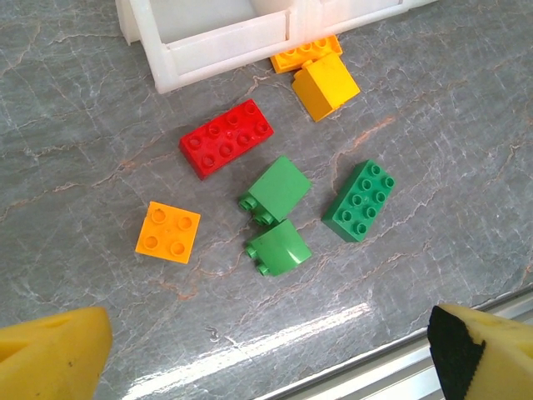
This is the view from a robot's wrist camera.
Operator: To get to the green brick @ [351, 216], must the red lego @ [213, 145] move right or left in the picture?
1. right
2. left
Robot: 1.
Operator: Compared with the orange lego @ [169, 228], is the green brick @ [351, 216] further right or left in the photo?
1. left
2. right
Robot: 2.
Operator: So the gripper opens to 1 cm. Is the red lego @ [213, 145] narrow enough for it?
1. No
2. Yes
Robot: 1.
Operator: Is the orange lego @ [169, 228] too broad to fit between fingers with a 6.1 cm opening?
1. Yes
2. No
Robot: 2.
